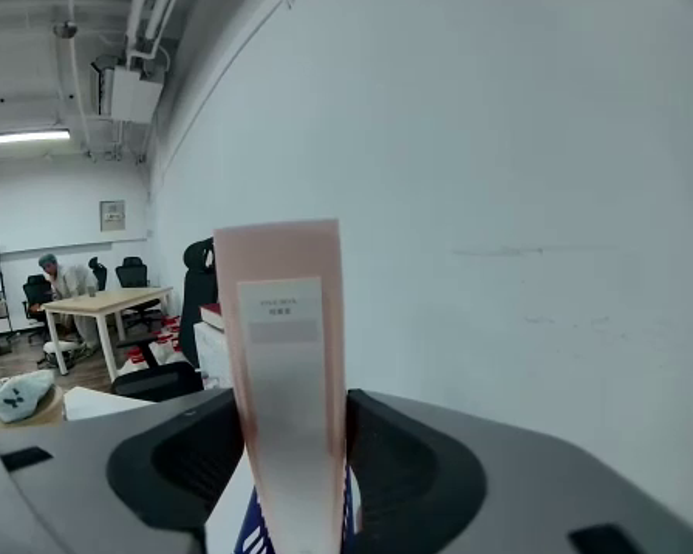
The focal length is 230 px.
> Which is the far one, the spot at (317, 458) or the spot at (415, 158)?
spot at (415, 158)
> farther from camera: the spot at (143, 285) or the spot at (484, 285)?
spot at (143, 285)
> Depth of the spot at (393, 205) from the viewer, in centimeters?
53.5
